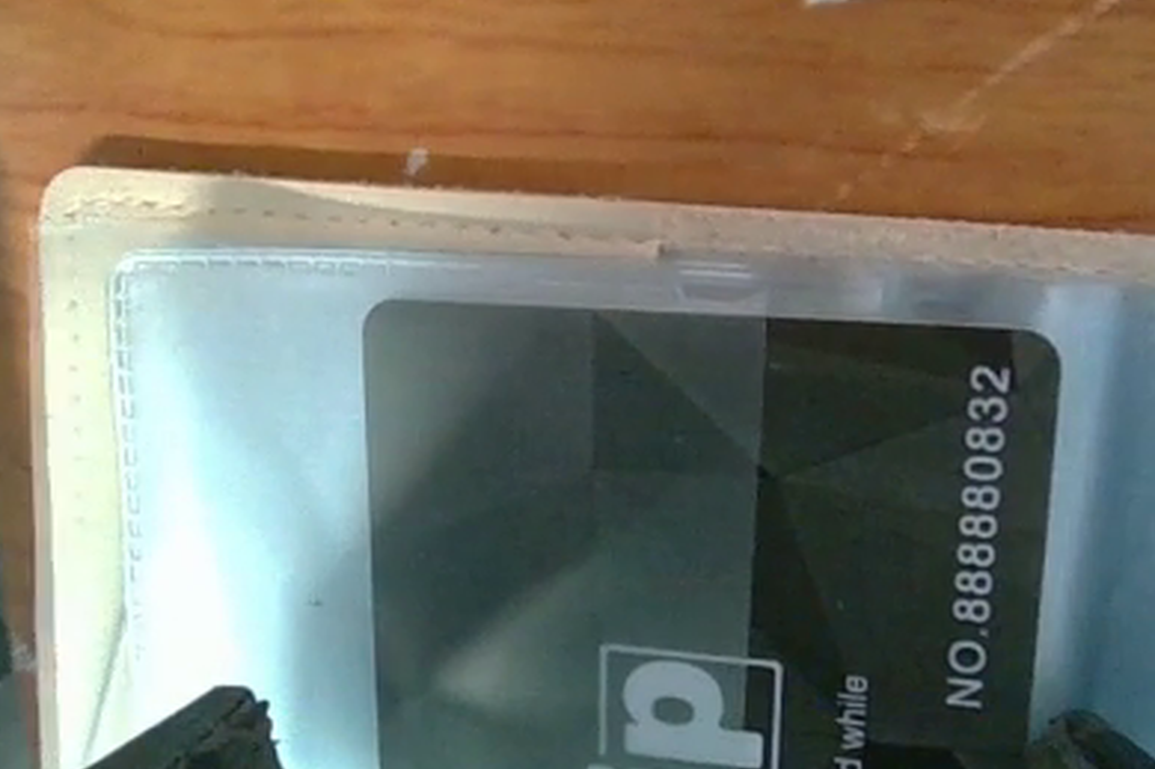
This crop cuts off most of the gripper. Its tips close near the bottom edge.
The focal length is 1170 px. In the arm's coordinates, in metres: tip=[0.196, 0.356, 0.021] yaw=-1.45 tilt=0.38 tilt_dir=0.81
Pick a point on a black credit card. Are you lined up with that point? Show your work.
Black credit card: at (708, 565)
Where the gripper would land: (666, 738)
Gap right in the image ~ 0.003 m
Gap up in the image ~ 0.015 m
Image right, in the arm's axes = (cos(yaw), sin(yaw)) = (cos(-1.45), sin(-1.45)) = (0.121, -0.993)
Image up, in the arm's axes = (-sin(yaw), cos(yaw)) = (0.993, 0.121)
Move = gap right * image right + gap up * image up = 0.003 * (0.121, -0.993) + 0.015 * (0.993, 0.121) = (0.015, -0.001) m
Goal = tip + move = (0.196, 0.356) + (0.015, -0.001) = (0.211, 0.355) m
Distance to move = sqrt(0.015**2 + (-0.001)**2) = 0.015 m
Lined up (within 0.02 m)? 0.015 < 0.02, so yes
